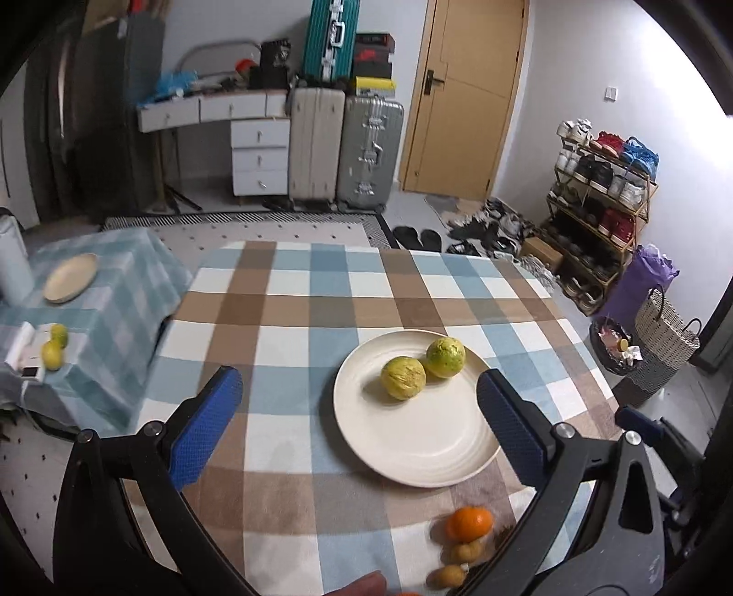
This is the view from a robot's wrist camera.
<question>Roughly how far is the spot at pixel (292, 185) from the spot at pixel (145, 319) in the actual scene?</question>
<answer>1.23 meters.</answer>
<question>How far into the scene is the spot at pixel (552, 206), counting from the camera?</question>
<answer>1.62 meters.</answer>
<question>please estimate depth for the spot at pixel (292, 185)</question>
<answer>1.63 meters.</answer>
<question>Give the 3D distance separating the spot at pixel (410, 267) and the spot at pixel (500, 91).</question>
<answer>2.38 meters.</answer>
<question>camera to the spot at pixel (145, 319) distance pls</question>
<answer>0.65 meters.</answer>
<question>Which has the lower depth value, the spot at pixel (196, 224) or the spot at pixel (500, 91)?</question>
<answer>The spot at pixel (196, 224).</answer>
<question>Estimate how far from the lens the spot at pixel (447, 374) is.</question>
<answer>0.30 meters.</answer>
